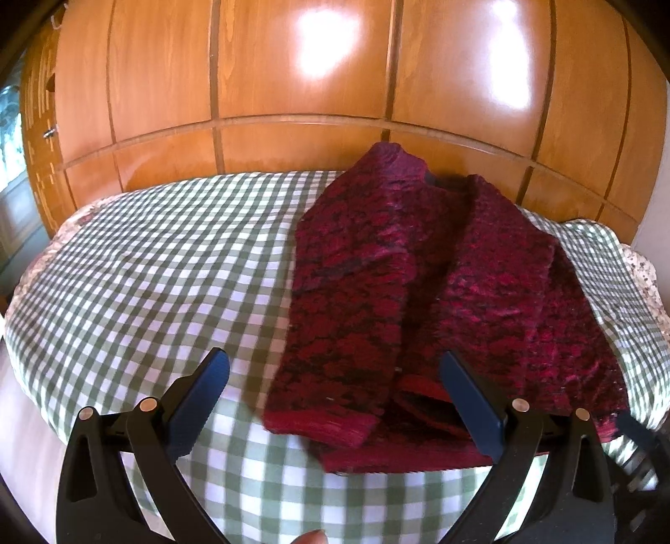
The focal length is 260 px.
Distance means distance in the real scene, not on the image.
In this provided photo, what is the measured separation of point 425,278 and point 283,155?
0.384m

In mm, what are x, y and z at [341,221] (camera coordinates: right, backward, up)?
(12, -277, 58)

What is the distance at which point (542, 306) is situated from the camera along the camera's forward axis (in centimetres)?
24.4

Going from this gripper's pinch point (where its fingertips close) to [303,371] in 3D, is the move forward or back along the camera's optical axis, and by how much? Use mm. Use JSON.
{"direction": "forward", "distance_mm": 30}

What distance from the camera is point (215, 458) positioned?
0.445ft

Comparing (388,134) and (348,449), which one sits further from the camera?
(388,134)

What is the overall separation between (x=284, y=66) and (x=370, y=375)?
51.4 centimetres

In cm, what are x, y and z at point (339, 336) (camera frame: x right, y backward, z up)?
(0.5, -17.2, -4.2)

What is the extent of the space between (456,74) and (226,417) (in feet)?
2.103

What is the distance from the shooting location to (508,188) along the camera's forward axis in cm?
50.8

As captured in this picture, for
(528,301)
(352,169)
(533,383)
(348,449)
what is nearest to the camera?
(348,449)

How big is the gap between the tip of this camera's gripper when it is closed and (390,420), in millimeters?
62

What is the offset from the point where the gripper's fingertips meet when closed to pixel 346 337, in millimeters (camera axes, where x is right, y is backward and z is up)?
(10, -37, -7)

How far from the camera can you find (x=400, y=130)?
1.479 ft

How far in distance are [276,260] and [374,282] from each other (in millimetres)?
139

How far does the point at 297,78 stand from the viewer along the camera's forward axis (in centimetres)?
37.9

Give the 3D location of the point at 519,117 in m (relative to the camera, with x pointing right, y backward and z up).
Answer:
(0.429, -0.385, 0.360)

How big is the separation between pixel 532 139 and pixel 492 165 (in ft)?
0.472

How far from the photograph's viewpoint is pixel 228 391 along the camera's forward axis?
0.586 feet

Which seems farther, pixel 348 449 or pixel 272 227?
pixel 272 227

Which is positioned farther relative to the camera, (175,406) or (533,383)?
(533,383)

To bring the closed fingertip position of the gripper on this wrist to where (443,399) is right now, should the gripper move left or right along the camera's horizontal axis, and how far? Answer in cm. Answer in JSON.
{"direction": "right", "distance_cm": 6.4}

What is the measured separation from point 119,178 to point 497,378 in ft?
2.624

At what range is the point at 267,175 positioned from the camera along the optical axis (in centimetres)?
49.3

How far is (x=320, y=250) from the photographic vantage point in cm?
26.9

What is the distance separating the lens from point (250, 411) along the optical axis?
6.64 inches

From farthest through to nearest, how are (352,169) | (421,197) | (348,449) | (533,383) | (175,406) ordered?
(421,197) → (352,169) → (533,383) → (348,449) → (175,406)
